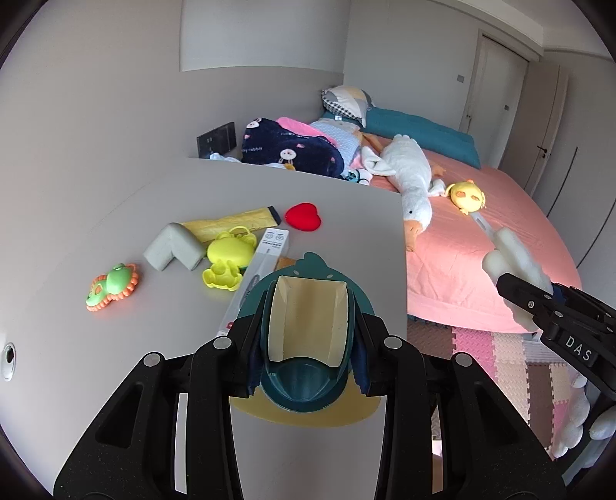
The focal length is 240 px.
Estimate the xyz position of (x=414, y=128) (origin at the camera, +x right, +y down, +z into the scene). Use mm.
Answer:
(840, -942, 1621)

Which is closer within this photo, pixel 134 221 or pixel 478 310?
pixel 134 221

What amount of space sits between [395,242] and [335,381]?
0.873 feet

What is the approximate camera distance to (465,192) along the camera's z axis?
0.96m

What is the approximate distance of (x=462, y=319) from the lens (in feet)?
3.10

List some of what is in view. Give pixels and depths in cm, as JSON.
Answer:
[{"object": "table", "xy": [339, 192], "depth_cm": 40.4}]

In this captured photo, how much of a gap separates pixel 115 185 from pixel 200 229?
0.24m

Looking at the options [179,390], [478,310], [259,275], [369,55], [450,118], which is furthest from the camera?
[450,118]

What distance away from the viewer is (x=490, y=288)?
0.80 metres

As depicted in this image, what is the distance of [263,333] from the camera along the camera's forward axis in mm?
86

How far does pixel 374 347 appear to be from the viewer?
0.08 meters

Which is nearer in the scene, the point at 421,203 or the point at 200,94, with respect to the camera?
the point at 200,94

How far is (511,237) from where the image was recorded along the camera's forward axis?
0.13 meters

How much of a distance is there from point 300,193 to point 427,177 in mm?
863

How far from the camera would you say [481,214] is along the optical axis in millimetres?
999

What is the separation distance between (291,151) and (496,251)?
1.869 feet

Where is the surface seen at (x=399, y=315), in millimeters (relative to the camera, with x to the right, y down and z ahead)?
(95, 75, 232)

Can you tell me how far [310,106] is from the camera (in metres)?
1.37
